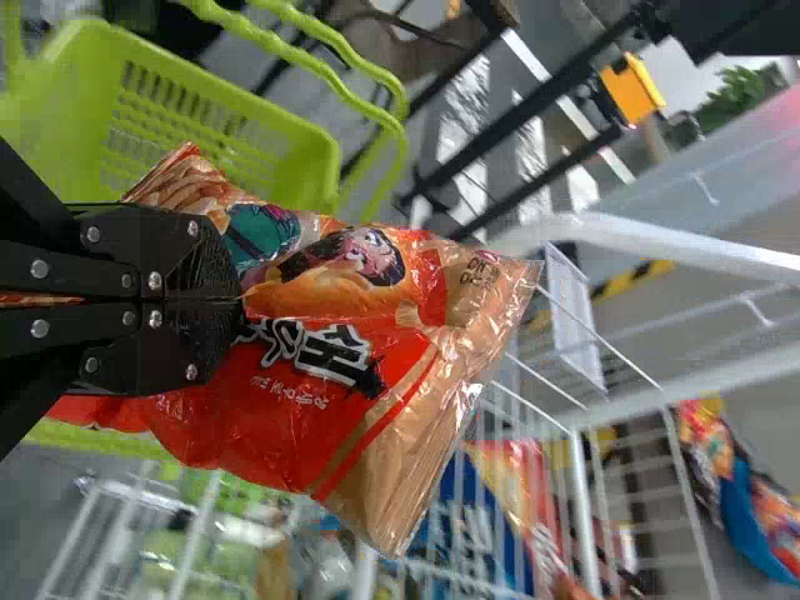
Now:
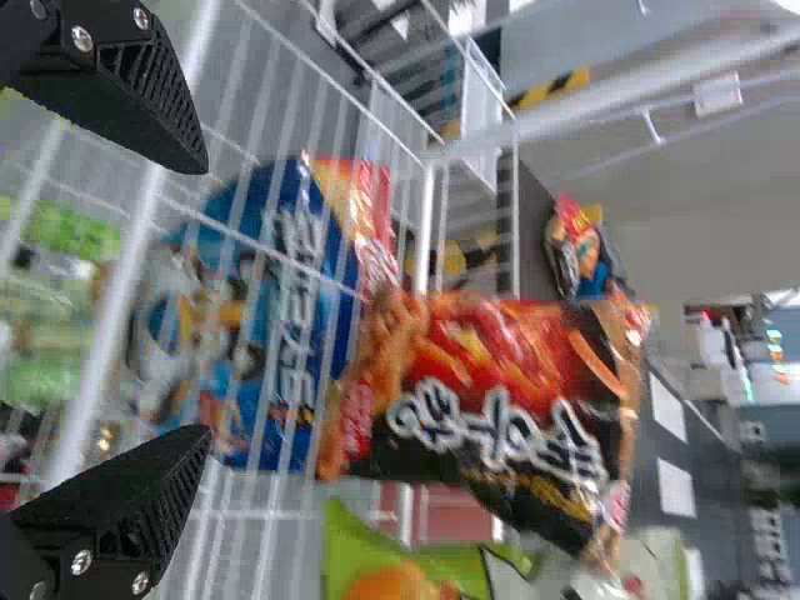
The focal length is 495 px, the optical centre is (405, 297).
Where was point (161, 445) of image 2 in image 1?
on the gripper
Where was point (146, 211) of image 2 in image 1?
[369, 572]
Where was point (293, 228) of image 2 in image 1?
[461, 521]
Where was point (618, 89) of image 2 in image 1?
[768, 362]
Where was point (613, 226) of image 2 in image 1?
[738, 414]
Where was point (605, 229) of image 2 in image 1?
[731, 417]
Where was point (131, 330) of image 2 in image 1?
out of view
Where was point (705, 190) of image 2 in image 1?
out of view
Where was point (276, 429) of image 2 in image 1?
out of view
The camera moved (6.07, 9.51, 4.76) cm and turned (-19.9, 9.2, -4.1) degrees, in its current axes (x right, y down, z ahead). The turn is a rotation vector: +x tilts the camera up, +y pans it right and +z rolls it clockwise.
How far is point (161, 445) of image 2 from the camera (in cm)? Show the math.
Same point in image 1: it moves with the camera, so can't triangulate
Estimated depth ≈ 12.8 cm
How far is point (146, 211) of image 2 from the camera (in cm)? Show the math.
Same point in image 1: (369, 572)
Lens distortion: small
With the camera's turn undone = (369, 572) rotated by (19.9, -9.2, 4.1) degrees = (284, 375)
Parallax in y = 375 − 211 = 164 px
Pixels from centre = 375 − 297 = 78 px
Depth = (focal length × move down − pixels from centre × move ahead) ÷ parallax = (495 × 9.51 − 78 × 4.76) ÷ 164 = (4707.45 − 371.28) ÷ 164 = 4336.17 ÷ 164 = 26.4 cm
